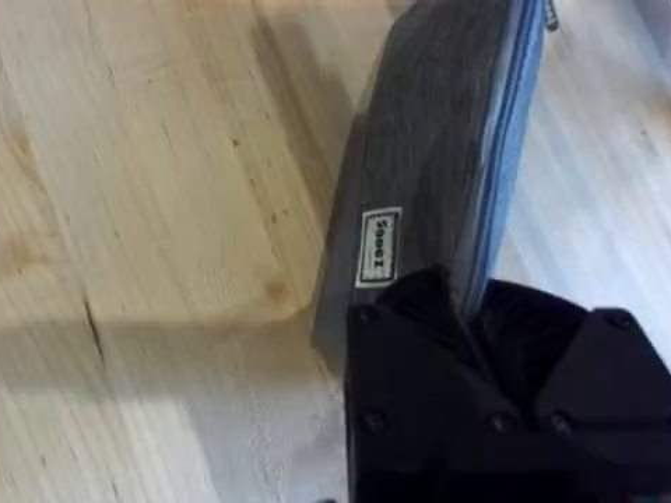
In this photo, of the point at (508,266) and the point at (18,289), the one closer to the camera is the point at (18,289).
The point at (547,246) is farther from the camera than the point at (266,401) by 0.06 meters.
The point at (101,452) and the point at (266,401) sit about 0.07 meters from each other.
